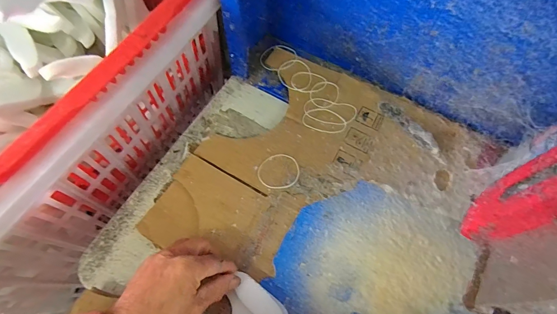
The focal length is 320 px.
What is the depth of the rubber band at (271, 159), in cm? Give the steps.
Opposite edges: (256, 171), (300, 171)
True size ≈ 6.2 cm
Size in the image = 300 − 256 = 44 px
Depth = focal length × true size / size in the image = 320 × 6.2 / 44 = 45.1 cm
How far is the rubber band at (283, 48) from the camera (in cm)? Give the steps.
Opposite edges: (263, 67), (290, 47)
True size ≈ 5.8 cm
Size in the image = √((290 − 263)² + (67 − 47)²) = 34 px
Depth = focal length × true size / size in the image = 320 × 5.8 / 34 = 54.6 cm
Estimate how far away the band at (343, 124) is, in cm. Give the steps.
Opposite edges: (303, 114), (345, 127)
True size ≈ 6.8 cm
Size in the image = √((345 − 303)² + (127 − 114)²) = 44 px
Depth = focal length × true size / size in the image = 320 × 6.8 / 44 = 49.5 cm
